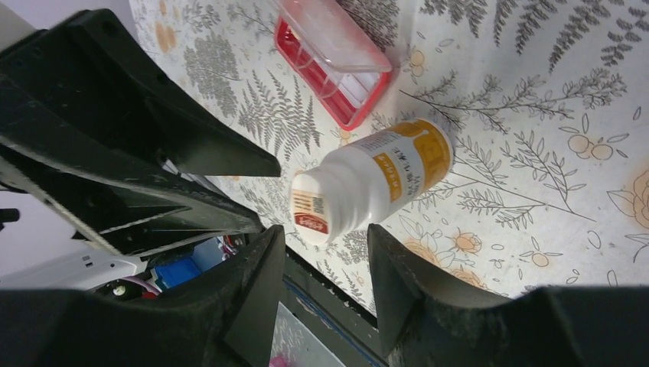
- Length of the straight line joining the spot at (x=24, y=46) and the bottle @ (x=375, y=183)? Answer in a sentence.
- The straight-line distance between the spot at (x=24, y=46) and the bottle @ (x=375, y=183) is 17.0 cm.
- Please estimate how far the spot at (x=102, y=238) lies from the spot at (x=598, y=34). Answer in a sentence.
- The segment joining the spot at (x=102, y=238) and the spot at (x=598, y=34) has a length of 25.7 cm.
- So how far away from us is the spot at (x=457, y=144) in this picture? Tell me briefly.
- The spot at (x=457, y=144) sits 21.8 cm from the camera.
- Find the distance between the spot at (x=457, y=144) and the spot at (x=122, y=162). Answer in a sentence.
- A string stretched from the spot at (x=457, y=144) to the spot at (x=122, y=162) would measure 19.1 cm.
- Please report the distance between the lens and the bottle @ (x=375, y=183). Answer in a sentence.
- The bottle @ (x=375, y=183) has a depth from the camera of 17.4 cm.
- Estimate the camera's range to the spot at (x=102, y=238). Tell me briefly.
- The depth of the spot at (x=102, y=238) is 16.8 cm.
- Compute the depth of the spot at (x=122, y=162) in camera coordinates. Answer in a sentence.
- From the lens, the spot at (x=122, y=162) is about 14.6 cm away.
